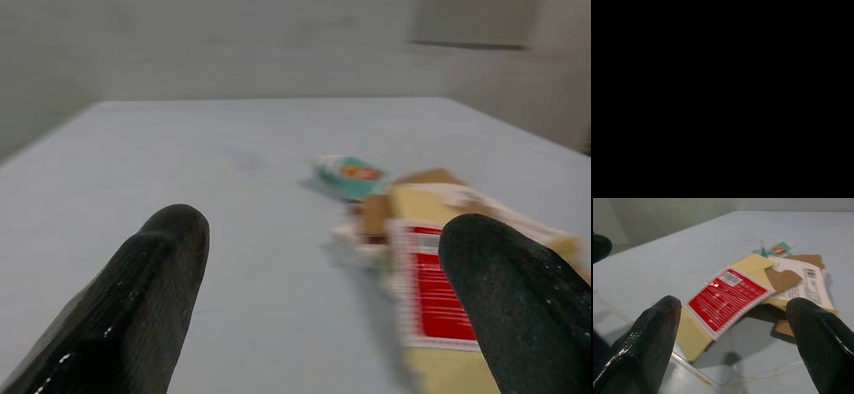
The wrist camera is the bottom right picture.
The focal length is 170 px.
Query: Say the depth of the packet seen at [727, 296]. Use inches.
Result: It's 7.9 inches away.
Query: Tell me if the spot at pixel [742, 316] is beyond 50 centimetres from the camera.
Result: no
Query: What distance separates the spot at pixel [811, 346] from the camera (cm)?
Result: Close to 7.7 centimetres.
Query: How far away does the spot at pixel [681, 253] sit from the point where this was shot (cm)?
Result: 41.2 centimetres, roughly.
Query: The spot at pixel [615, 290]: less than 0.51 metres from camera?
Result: yes
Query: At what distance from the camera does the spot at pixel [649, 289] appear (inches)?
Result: That's 11.4 inches.
